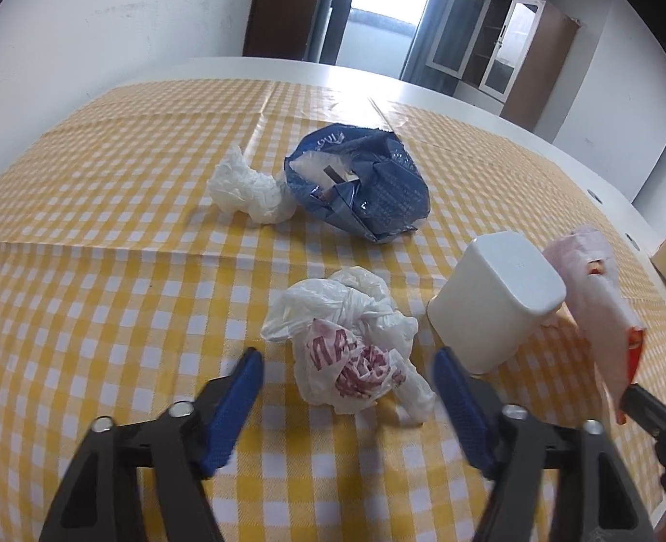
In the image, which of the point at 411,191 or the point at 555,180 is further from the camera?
the point at 555,180

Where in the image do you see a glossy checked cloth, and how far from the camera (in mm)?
(103, 273), 146 mm

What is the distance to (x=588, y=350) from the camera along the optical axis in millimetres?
176

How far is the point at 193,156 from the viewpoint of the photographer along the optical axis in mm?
250

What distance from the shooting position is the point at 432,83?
2.751 meters

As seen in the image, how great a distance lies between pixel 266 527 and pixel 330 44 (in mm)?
3389

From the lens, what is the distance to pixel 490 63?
200.0 cm

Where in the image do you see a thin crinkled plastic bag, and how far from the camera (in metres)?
(349, 341), 0.100 metres

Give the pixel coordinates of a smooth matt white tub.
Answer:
[493,302]

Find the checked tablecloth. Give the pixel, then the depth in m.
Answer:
(103,249), 0.157 m

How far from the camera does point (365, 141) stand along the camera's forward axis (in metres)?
0.183

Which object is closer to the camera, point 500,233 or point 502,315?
point 502,315

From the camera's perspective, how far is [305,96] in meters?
0.442

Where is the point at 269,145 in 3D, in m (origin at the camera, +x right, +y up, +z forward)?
(-0.066, 0.128, 0.283)

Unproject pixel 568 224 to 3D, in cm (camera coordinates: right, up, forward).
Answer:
(35.4, 7.5, 34.2)

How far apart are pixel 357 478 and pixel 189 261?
148 millimetres

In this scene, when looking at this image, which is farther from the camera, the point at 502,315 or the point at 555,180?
the point at 555,180

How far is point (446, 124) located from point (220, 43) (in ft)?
5.048

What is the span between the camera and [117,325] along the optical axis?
0.419ft

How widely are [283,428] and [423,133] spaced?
1.432 feet

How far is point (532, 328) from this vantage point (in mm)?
119
